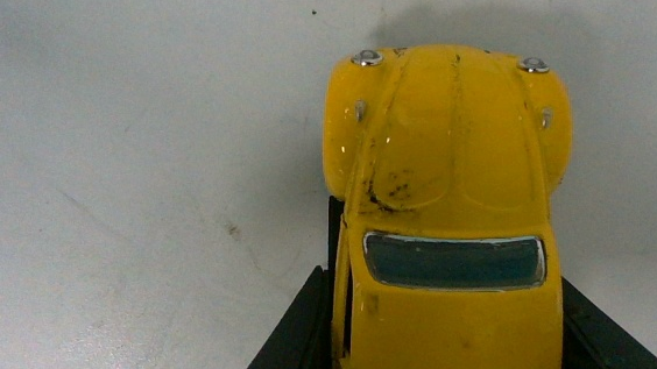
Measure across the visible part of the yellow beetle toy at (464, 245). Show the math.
Actual size ~ 3.6 cm
Opposite edges: (338, 245), (555, 245)
Apparent size = 555 - 338 = 217 px
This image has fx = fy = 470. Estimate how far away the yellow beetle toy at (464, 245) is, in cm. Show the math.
Distance = focal length * actual size / apparent size = 470 * 3.6 / 217 = 7.8 cm
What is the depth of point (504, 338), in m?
0.071
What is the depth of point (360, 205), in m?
0.078
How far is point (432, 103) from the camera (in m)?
0.078
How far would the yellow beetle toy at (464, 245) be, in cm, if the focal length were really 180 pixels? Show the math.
Distance = focal length * actual size / apparent size = 180 * 3.6 / 217 = 3.0 cm
